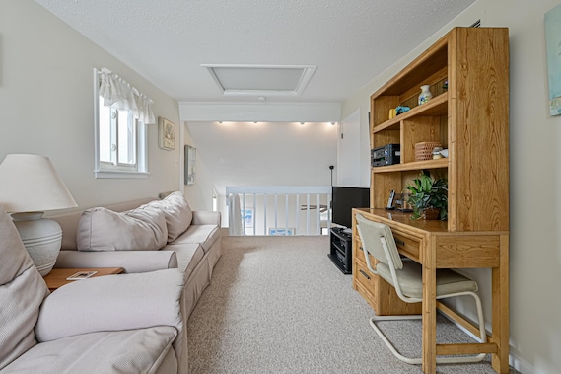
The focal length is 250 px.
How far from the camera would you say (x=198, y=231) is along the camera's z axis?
293 cm

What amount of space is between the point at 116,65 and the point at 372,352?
3.33 meters

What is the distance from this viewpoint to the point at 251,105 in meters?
4.11

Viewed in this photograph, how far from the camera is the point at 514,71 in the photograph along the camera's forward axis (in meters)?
1.44

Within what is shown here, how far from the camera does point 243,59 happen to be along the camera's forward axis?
2461 millimetres

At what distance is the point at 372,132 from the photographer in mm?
2463

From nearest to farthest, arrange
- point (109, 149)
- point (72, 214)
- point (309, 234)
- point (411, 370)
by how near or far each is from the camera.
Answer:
point (411, 370)
point (72, 214)
point (109, 149)
point (309, 234)

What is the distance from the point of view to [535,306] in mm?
1393

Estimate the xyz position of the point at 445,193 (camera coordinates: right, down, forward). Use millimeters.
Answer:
(1174, 45, 1831)

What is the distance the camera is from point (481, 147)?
141cm

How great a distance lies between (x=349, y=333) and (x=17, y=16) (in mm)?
3004

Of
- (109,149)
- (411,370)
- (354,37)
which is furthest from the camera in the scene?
(109,149)

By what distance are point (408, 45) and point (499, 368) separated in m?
2.44

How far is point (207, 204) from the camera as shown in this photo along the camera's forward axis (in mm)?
5983

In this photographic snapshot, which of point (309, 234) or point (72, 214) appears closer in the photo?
point (72, 214)

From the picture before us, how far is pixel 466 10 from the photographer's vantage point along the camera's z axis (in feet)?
5.84

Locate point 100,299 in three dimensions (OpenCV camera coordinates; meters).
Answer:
(-0.72, 0.45, 0.99)

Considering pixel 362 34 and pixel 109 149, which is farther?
pixel 109 149

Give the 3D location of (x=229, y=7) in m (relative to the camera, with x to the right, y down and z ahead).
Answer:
(-0.35, -1.23, 1.65)

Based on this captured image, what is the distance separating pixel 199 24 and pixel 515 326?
9.34 ft

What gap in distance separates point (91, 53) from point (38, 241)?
1772 mm

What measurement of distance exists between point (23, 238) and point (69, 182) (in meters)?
0.89

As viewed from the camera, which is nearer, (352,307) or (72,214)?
(72,214)
